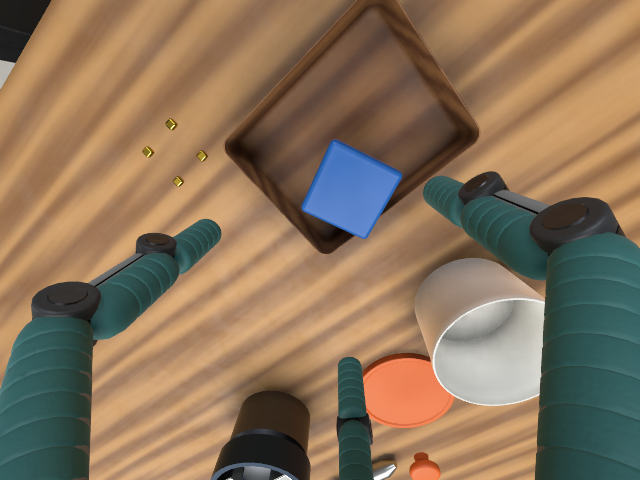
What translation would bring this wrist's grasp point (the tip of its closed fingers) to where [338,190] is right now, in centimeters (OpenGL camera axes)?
(0.8, 5.5, -5.1)

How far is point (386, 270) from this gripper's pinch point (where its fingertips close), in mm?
160

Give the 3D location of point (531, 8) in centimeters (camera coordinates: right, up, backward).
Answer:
(16.3, 17.8, -22.0)

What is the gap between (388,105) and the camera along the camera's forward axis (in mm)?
247

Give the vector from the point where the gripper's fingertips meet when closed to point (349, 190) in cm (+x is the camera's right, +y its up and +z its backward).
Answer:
(1.7, 5.5, -5.1)

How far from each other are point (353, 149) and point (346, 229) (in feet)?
0.201

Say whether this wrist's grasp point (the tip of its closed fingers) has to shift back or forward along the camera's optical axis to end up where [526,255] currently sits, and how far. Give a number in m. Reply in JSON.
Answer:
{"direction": "back", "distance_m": 0.096}

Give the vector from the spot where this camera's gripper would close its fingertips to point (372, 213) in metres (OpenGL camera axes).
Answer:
(0.035, 0.038, -0.057)

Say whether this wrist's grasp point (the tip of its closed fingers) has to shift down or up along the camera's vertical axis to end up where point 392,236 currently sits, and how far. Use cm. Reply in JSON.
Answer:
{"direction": "up", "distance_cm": 2.1}

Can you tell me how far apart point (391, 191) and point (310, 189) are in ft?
0.202

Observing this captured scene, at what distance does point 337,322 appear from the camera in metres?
0.340

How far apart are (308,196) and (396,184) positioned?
2.64 inches

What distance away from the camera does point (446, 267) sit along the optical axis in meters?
0.296

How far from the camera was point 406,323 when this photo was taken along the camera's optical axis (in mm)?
335

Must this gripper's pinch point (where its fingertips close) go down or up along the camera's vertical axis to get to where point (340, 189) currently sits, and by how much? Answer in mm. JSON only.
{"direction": "up", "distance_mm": 56}

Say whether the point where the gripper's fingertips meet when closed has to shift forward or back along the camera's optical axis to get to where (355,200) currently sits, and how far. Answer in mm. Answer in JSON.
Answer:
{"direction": "forward", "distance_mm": 54}

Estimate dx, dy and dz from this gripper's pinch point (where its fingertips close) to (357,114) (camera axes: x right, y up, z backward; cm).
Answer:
(2.7, 12.8, -8.5)

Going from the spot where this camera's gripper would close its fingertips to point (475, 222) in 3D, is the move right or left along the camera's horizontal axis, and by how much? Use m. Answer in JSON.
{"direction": "right", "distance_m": 0.044}

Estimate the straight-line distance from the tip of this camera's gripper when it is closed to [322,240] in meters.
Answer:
0.120

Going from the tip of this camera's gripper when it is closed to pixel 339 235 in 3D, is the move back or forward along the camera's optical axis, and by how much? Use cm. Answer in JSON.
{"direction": "forward", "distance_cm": 11.4}
